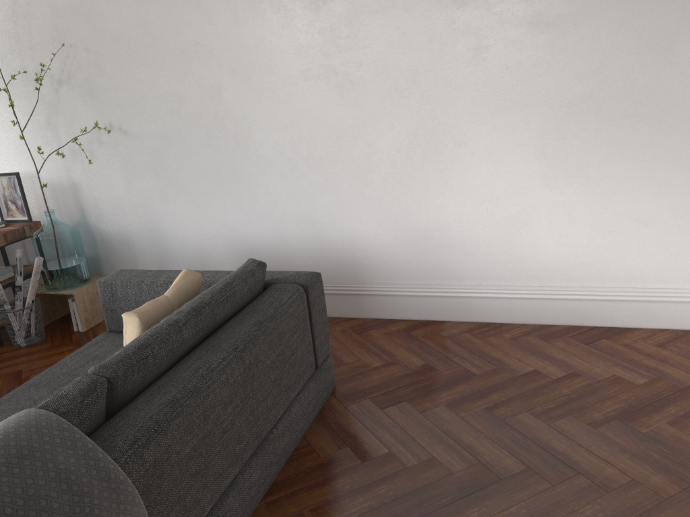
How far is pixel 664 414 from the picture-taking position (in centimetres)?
262

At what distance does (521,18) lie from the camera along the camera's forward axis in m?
3.12

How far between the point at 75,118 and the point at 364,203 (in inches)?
85.8

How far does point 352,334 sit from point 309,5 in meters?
1.97

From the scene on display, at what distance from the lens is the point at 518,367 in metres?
3.14

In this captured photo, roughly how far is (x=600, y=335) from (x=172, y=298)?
237 cm

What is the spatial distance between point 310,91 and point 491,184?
1.21m

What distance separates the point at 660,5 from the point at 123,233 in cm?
366

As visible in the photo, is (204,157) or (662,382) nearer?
(662,382)

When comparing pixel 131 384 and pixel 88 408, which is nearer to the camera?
pixel 88 408

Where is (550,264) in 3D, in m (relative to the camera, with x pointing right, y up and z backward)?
(1.20, 0.04, -3.50)

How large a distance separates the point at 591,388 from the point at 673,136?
1.37m

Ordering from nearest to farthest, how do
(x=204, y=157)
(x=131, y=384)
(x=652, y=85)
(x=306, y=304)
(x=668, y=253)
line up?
(x=131, y=384) < (x=306, y=304) < (x=652, y=85) < (x=668, y=253) < (x=204, y=157)

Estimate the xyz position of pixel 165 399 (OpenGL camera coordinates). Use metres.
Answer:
(-0.56, -0.40, -1.87)

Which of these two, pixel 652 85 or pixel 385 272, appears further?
pixel 385 272

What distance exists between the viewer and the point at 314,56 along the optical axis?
3.53 metres

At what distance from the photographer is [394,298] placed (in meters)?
3.88

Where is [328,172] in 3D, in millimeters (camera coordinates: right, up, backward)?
(-104, 621, -3747)

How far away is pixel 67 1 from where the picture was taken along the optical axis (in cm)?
392

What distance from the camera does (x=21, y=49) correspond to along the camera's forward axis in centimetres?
416

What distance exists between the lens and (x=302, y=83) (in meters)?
3.61

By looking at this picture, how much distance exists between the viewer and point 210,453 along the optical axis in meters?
2.02

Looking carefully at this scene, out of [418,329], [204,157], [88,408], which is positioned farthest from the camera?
[204,157]
